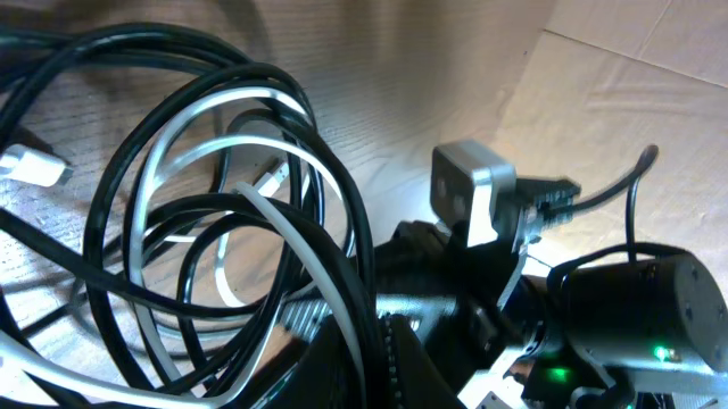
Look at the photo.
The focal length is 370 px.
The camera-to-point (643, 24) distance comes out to 26.0 inches.
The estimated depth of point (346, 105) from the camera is 10.5 inches.
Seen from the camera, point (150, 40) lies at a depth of 4.9 inches.
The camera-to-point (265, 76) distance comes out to 5.7 inches.
